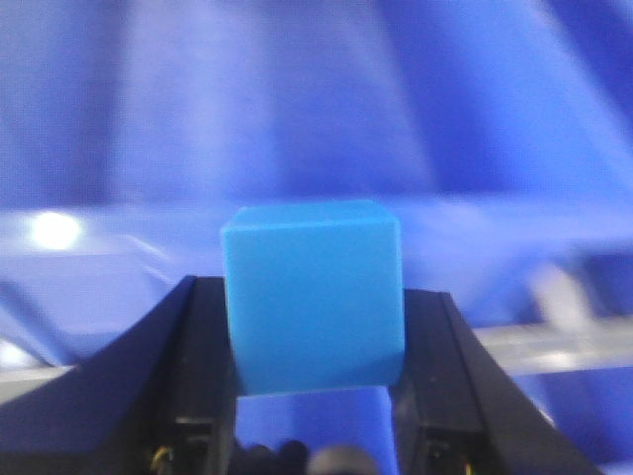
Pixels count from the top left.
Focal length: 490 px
Question: I want to know how far the surface at (60, 159) is from the camera. Answer in centimetres. Leave out the unit.
Answer: 37.6

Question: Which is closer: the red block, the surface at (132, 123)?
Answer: Not found

Question: Can you see the blue block? Write 1 for yes and 0 for no.
Answer: 1

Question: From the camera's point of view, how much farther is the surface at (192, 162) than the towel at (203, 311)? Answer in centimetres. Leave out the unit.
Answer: No towel visible

